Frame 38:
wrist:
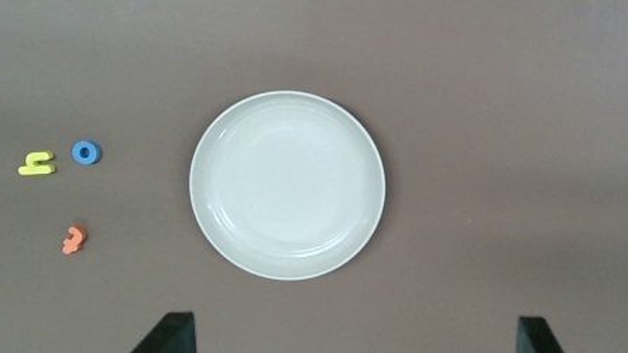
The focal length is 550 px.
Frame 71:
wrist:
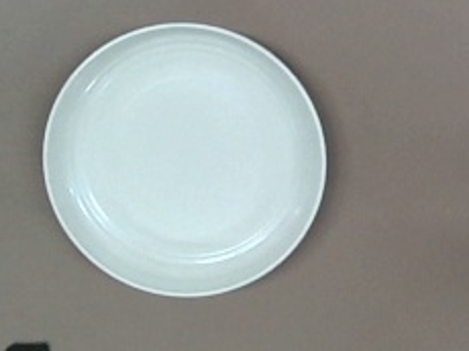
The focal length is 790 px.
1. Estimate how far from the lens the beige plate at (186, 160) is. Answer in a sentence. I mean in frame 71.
The camera sees the beige plate at (186, 160) at a depth of 574 mm.
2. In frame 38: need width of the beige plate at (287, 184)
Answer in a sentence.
Edge to edge, the beige plate at (287, 184) spans 200 mm.
